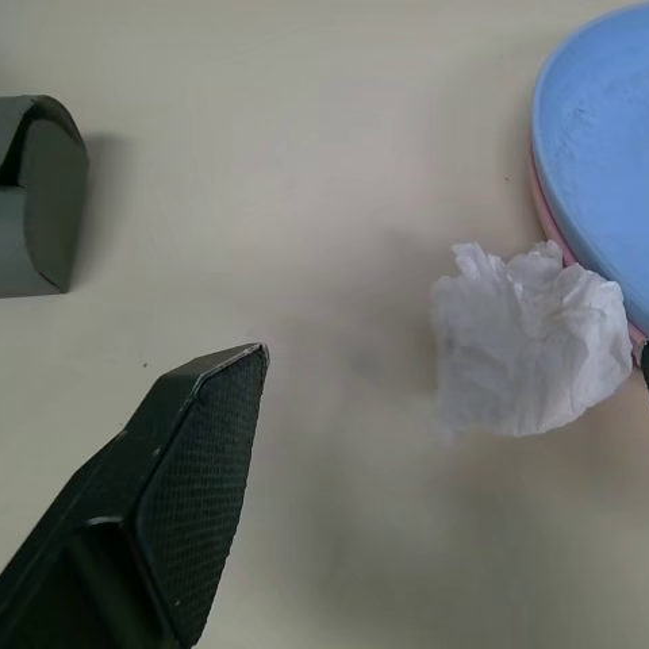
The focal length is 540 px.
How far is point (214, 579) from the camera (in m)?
0.074
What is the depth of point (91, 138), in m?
0.202
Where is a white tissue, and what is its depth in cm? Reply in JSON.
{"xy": [533, 341], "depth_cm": 12.3}
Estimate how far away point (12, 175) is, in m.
0.146
